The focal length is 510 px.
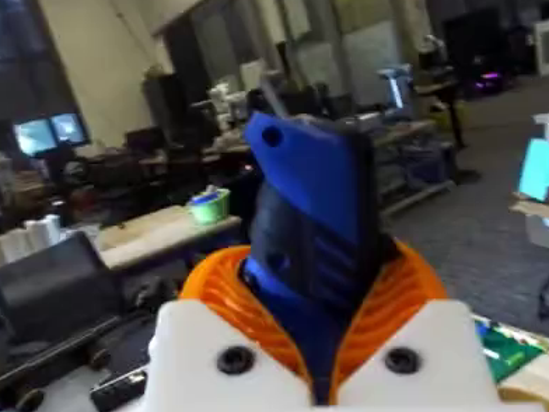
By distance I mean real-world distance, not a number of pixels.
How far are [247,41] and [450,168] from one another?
8.508 ft

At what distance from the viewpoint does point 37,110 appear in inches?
203.37

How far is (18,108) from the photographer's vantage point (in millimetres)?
5083

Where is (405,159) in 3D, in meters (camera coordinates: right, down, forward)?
(1.088, -0.390, 4.198)

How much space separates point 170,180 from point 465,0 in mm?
3468

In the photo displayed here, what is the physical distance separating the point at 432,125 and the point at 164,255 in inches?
99.76

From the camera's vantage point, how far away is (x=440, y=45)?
208.88 inches

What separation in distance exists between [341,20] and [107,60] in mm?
2475

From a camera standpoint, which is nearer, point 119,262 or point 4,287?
point 4,287

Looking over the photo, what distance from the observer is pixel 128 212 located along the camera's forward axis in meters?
4.242

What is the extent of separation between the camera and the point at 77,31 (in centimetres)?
537.5

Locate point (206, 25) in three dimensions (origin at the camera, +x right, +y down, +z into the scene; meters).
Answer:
(-0.726, -1.947, 5.649)

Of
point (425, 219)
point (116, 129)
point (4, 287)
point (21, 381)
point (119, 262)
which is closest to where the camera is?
point (21, 381)

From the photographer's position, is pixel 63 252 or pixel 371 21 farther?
pixel 371 21

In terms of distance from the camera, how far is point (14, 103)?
16.652 feet

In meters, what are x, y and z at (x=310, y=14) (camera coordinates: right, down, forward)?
(0.356, -1.883, 5.064)

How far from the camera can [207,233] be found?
2610 millimetres

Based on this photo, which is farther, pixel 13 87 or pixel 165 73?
pixel 165 73

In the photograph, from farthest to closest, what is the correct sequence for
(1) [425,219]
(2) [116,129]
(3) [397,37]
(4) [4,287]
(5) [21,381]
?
(2) [116,129], (3) [397,37], (1) [425,219], (4) [4,287], (5) [21,381]

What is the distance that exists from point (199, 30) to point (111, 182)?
2.172 meters

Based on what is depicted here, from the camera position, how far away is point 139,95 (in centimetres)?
569.6

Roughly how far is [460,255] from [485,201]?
937 millimetres

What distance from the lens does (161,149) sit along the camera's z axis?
15.844 feet
